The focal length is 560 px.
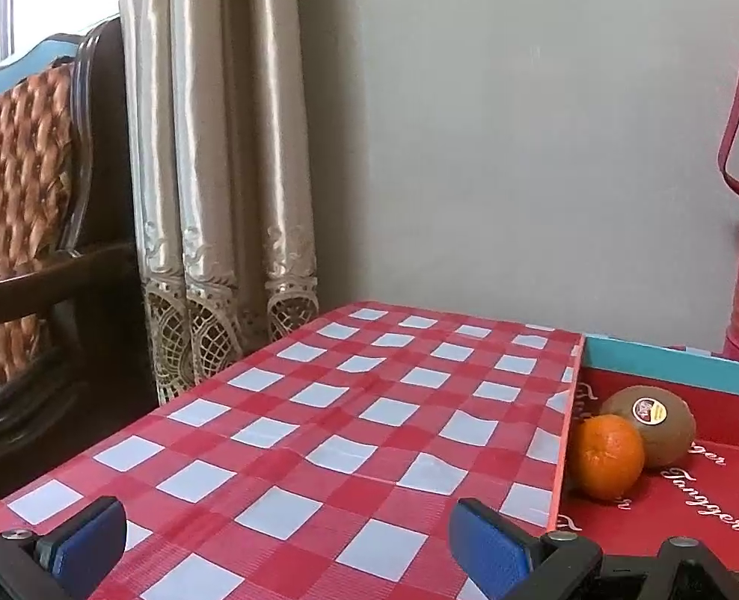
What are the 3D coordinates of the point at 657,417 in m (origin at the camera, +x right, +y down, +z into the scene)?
(0.160, 0.058, 0.274)

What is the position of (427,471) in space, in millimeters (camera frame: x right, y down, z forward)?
(33, 92, 295)

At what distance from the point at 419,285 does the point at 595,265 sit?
0.20 meters

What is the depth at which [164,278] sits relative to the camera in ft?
1.94

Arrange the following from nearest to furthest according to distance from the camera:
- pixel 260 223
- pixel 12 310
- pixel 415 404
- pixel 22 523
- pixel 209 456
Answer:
pixel 22 523 < pixel 209 456 < pixel 415 404 < pixel 12 310 < pixel 260 223

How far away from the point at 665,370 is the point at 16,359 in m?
0.76

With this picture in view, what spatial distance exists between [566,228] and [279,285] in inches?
12.73

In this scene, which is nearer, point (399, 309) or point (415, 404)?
point (415, 404)

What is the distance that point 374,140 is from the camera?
636mm

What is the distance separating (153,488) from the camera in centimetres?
27.0

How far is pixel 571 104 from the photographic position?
0.53 m

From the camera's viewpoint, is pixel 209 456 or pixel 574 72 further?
pixel 574 72

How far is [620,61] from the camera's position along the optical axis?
1.625 ft

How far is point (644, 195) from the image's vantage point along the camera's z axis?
0.52 m

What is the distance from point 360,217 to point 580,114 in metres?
0.28

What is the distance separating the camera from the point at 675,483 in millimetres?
274

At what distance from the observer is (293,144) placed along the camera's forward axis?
0.60m

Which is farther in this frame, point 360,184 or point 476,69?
point 360,184

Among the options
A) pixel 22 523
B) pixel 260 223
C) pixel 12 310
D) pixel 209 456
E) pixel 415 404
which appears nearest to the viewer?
pixel 22 523

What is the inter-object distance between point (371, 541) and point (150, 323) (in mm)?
462

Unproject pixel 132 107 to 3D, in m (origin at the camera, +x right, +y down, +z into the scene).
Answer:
(-0.267, -0.233, 0.584)

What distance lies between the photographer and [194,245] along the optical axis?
0.57 metres

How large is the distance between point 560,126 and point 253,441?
0.44 m
